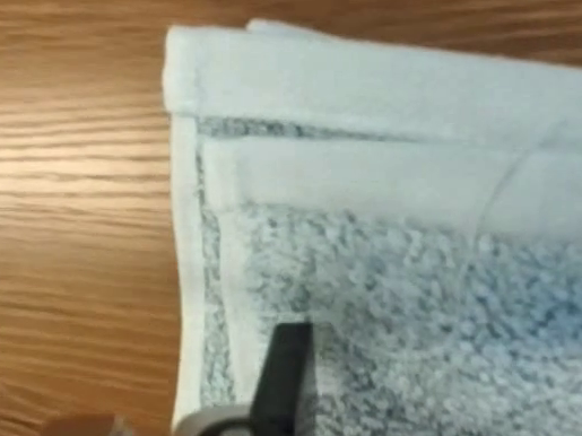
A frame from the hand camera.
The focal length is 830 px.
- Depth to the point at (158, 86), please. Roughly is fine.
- 8 in.
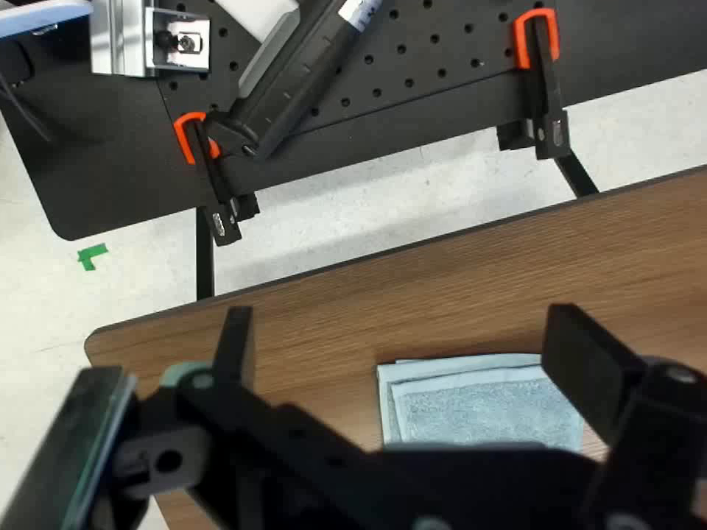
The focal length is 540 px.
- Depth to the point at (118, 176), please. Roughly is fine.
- 18 in.
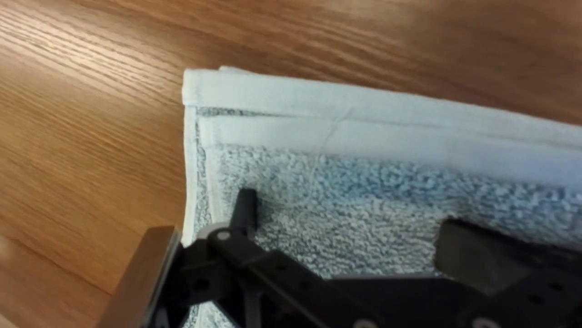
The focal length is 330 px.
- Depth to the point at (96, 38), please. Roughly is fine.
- 8 in.
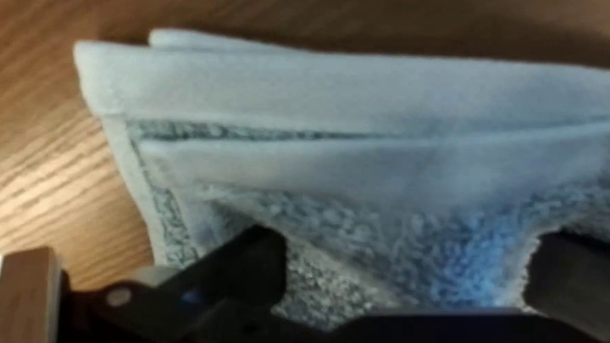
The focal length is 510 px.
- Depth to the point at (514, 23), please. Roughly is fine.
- 4 in.
